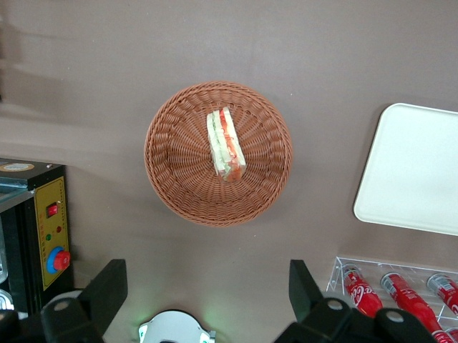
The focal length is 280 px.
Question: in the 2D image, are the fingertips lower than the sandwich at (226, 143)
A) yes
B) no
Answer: A) yes

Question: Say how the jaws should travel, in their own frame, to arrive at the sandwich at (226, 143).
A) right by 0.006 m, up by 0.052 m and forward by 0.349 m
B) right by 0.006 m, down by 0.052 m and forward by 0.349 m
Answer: A) right by 0.006 m, up by 0.052 m and forward by 0.349 m

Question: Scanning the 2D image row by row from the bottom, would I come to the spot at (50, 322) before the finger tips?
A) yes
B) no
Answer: A) yes

